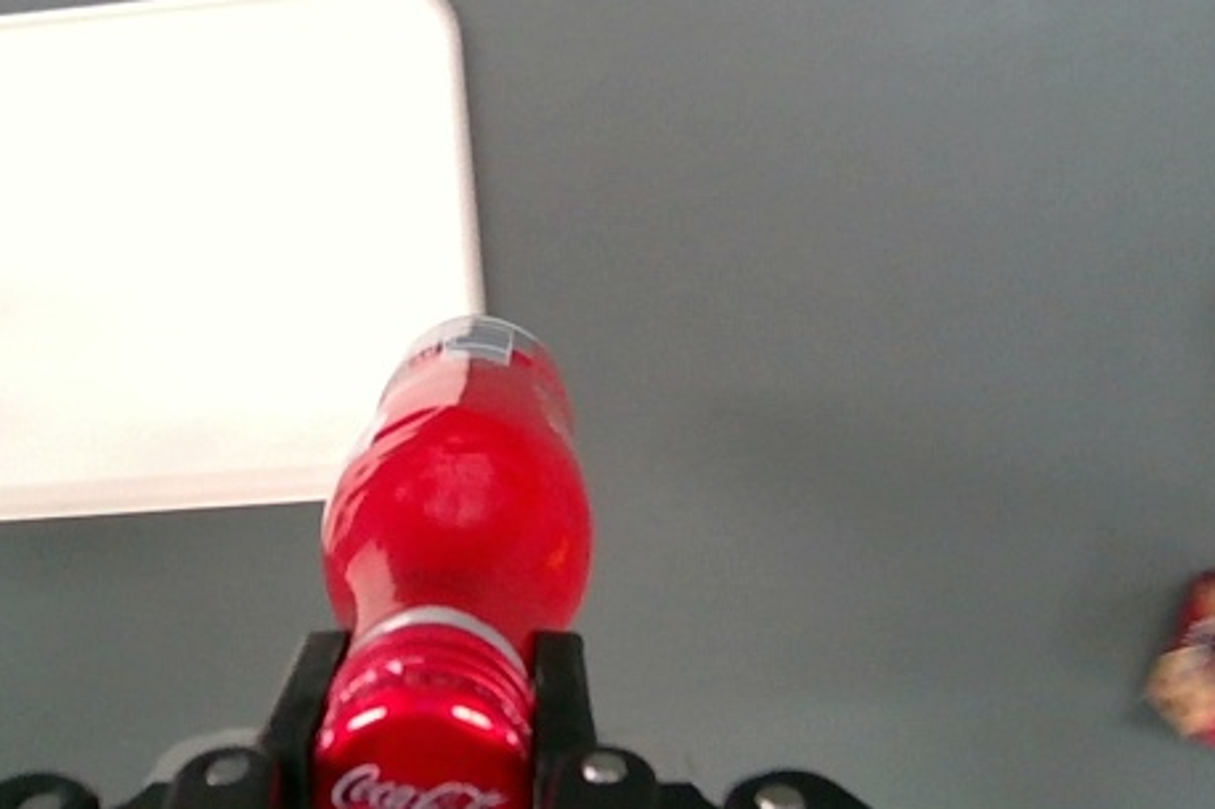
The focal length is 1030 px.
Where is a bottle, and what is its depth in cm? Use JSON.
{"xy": [460, 521], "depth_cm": 17.5}
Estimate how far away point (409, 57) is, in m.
0.488
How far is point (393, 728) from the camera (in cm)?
12.5
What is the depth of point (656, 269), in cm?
50.1
